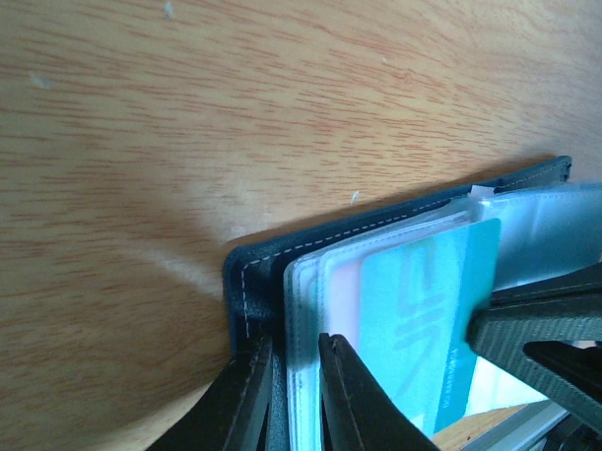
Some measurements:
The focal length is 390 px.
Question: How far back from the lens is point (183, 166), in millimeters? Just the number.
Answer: 73

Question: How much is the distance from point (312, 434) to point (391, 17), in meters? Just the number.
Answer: 0.111

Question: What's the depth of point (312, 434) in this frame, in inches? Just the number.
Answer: 4.2

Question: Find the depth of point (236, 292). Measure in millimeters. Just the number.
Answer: 86

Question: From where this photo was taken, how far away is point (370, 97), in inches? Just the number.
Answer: 3.7

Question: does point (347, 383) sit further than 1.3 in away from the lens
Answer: yep

